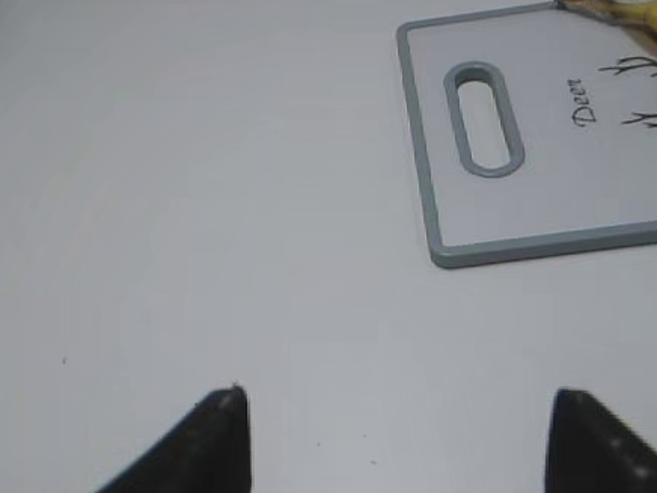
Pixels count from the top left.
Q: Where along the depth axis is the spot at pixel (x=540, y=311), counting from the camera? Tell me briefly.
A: The z-distance from the camera to the spot at pixel (x=540, y=311) is 15.4in.
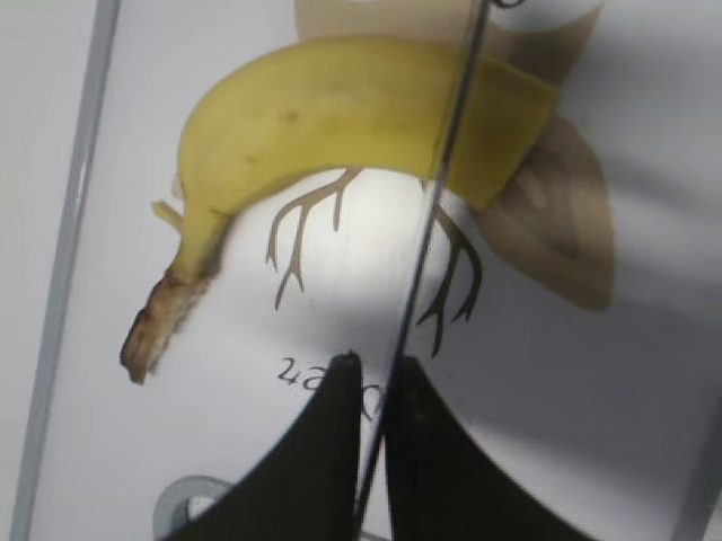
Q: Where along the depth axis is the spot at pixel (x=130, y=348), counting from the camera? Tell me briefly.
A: The z-distance from the camera to the spot at pixel (x=130, y=348) is 7.9in.
